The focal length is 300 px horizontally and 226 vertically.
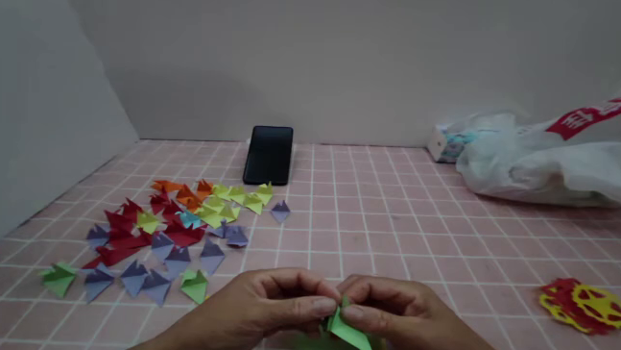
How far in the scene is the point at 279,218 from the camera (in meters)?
0.433

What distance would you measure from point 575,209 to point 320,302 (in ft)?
1.702

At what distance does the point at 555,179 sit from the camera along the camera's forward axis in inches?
17.65

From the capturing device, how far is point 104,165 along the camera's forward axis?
0.565m

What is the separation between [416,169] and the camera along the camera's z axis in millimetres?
588

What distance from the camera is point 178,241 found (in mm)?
380

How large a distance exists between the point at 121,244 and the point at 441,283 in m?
0.401

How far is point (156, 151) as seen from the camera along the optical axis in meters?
0.628

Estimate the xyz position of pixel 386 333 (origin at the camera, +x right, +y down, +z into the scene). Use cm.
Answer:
(5.3, 14.7, 19.5)

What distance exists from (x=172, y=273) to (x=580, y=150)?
577 mm

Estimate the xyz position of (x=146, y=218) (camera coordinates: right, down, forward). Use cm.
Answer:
(-23.6, 8.4, 42.1)

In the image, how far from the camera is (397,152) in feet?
2.148

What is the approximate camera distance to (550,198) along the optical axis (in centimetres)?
46.9

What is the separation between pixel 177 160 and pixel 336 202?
33.5 cm

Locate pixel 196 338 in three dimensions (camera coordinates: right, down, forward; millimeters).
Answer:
(-72, 136, 174)

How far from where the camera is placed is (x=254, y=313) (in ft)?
0.617

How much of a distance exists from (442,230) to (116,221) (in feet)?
1.498

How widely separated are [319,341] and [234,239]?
0.615 ft
